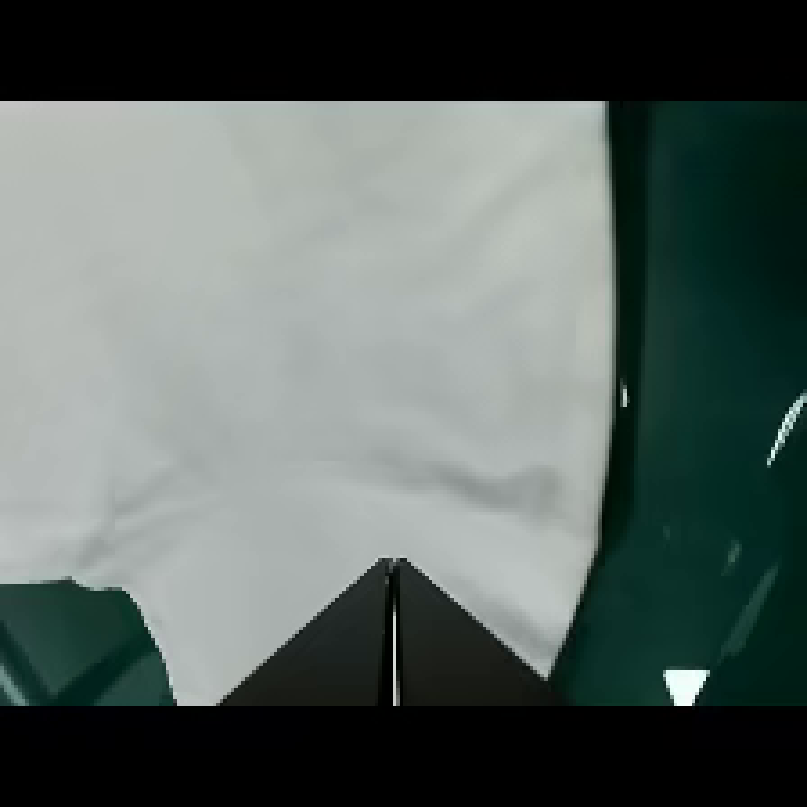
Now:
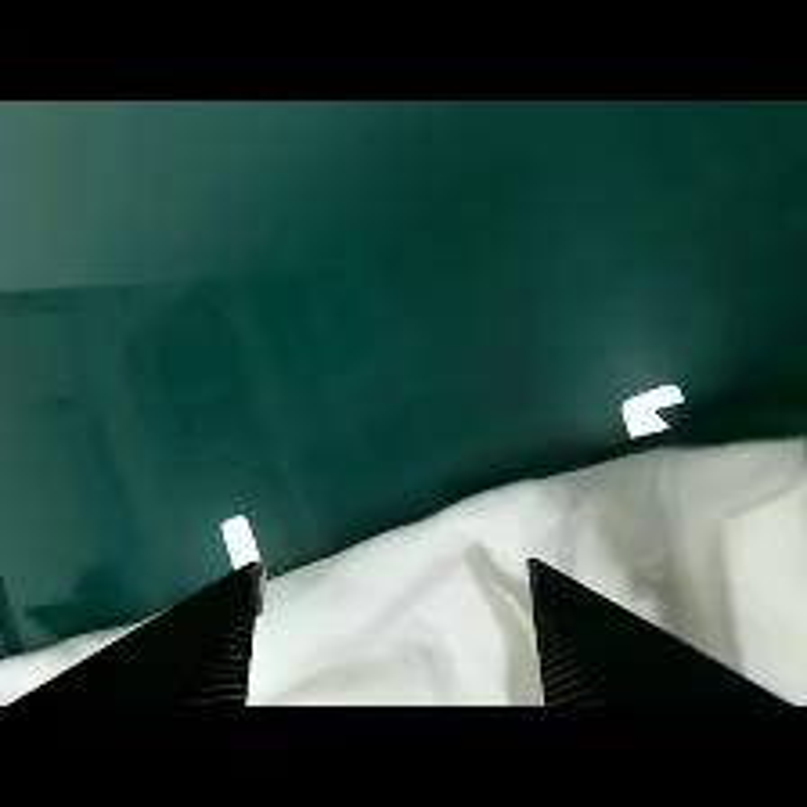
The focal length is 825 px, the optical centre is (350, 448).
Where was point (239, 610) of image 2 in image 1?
on the gripper
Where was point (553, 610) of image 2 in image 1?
on the gripper
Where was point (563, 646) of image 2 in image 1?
on the gripper
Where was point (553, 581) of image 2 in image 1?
on the gripper
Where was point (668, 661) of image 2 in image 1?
on the gripper
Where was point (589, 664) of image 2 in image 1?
on the gripper
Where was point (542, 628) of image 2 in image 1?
on the gripper
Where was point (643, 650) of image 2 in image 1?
on the gripper
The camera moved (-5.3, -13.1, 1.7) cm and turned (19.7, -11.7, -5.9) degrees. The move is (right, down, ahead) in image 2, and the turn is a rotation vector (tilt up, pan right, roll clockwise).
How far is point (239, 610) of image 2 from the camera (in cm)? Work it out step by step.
Match in image 1: it moves with the camera, so can't triangulate
Estimated depth ~ 14.8 cm
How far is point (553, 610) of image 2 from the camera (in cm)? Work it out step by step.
Match in image 1: it moves with the camera, so can't triangulate
Estimated depth ~ 14.4 cm
